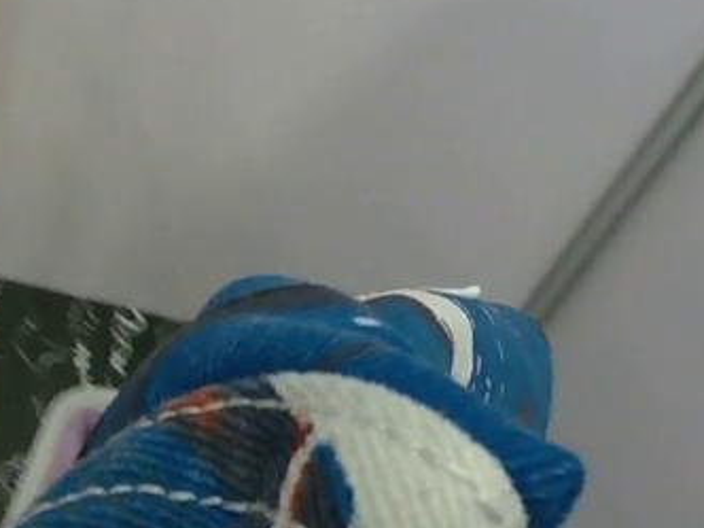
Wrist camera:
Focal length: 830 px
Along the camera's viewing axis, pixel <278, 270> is 85.6 cm out.
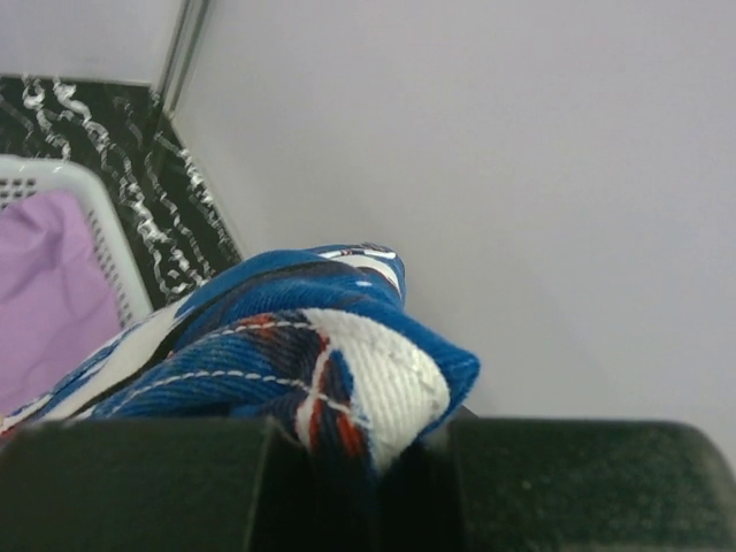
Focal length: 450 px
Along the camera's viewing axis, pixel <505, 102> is 35.9 cm out.
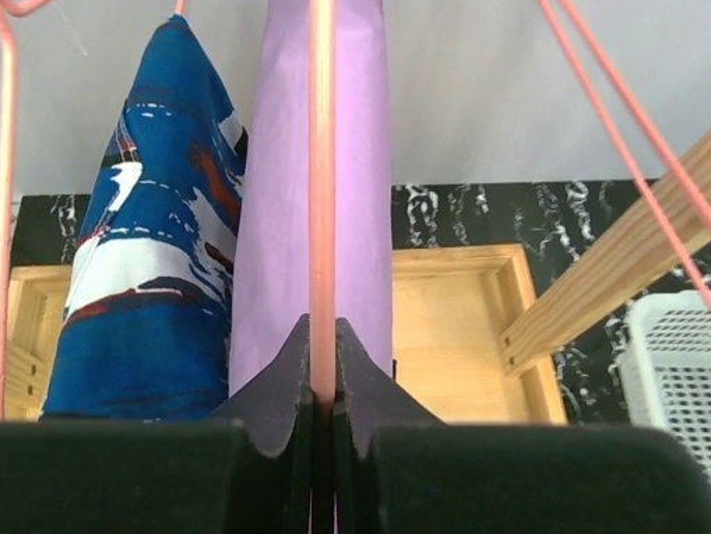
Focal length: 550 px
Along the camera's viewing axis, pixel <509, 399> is 60.2 cm out.
